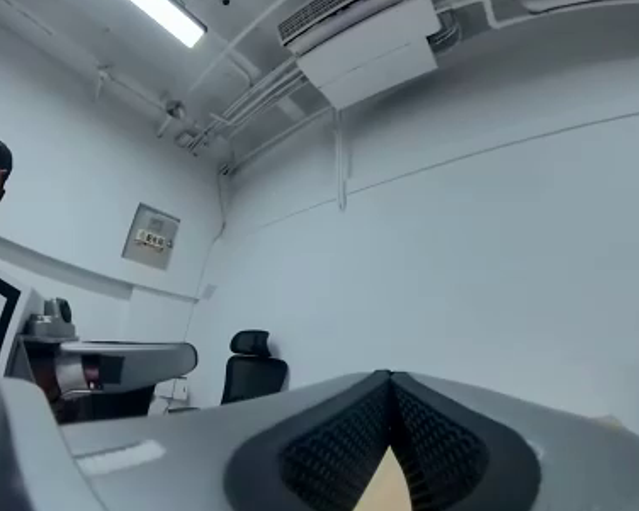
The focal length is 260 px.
The image puts the point at (x=573, y=172) at a depth of 0.8 m.
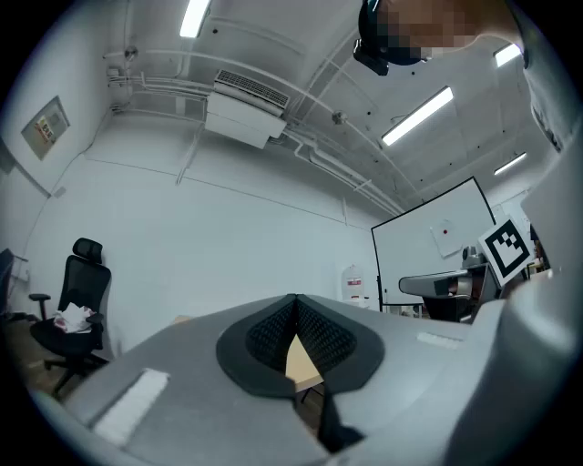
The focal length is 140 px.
The image puts the point at (x=222, y=271) at a depth of 1.2 m.
